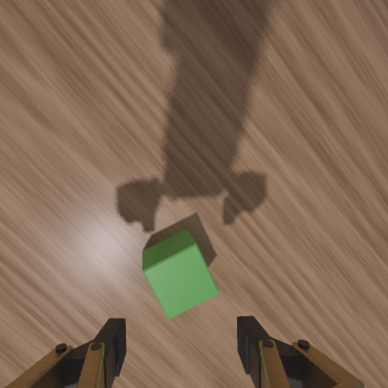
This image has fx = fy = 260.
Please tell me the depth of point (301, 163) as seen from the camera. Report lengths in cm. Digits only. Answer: 26.6
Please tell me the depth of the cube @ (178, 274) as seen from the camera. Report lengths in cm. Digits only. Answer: 20.4
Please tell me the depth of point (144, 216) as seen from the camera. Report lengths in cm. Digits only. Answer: 24.1
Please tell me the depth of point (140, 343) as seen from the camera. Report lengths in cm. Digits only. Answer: 25.6
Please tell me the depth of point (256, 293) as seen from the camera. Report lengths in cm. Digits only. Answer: 27.4
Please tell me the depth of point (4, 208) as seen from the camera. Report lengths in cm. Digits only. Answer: 21.5
